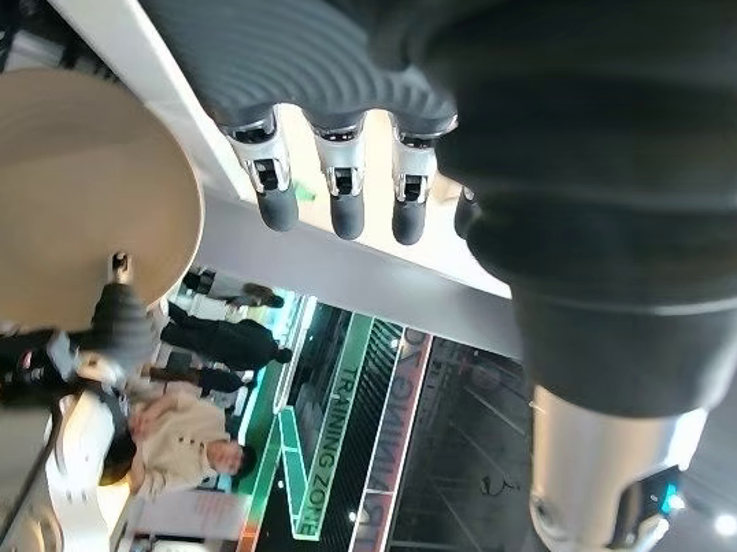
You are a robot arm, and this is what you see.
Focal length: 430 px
<question>Length of the straight line joining the spot at (495, 192) and the spot at (418, 223)? (Unit: metres)</question>
<answer>Looks like 0.128m.</answer>
<question>Depth of the spot at (418, 223) from the viewer? (Unit: metres)</question>
<answer>About 0.191m.</answer>
<question>From where the camera sits, does the spot at (78, 229) lie nearer than the spot at (536, 312)? Yes or no?</question>
<answer>No.</answer>
<question>Depth check: which is nearer the camera, the spot at (165, 182) or the spot at (495, 192)?</question>
<answer>It looks like the spot at (495, 192) is nearer.</answer>
<question>I want to know how far the spot at (629, 386) is from the spot at (78, 229). (Unit: metres)</question>
<answer>About 0.424m, straight-line.</answer>
<question>What's the range from the camera to the spot at (629, 386)? (Unit: metres)</question>
<answer>Around 0.063m.</answer>
<question>How far apart are the spot at (536, 312) and the spot at (165, 182) in real space, point to point? (Unit: metres)</question>
<answer>Somewhere around 0.383m.</answer>
<question>How far off is the spot at (36, 160) from whoever took this picture? (Unit: metres)</question>
<answer>0.356m, roughly.</answer>
